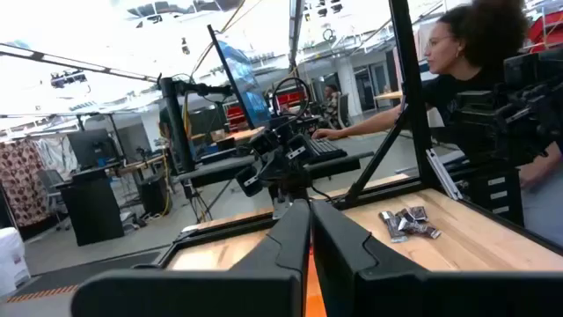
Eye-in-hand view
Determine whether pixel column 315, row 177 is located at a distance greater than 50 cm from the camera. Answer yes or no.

Yes.

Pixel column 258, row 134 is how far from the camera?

66 cm.

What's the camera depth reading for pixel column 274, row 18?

427 cm.

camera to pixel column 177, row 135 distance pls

118 cm.

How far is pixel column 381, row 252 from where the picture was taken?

7 cm.

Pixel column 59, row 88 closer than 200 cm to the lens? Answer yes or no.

No.

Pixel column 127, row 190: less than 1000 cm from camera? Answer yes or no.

Yes.

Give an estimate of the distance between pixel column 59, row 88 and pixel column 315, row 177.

519 cm.

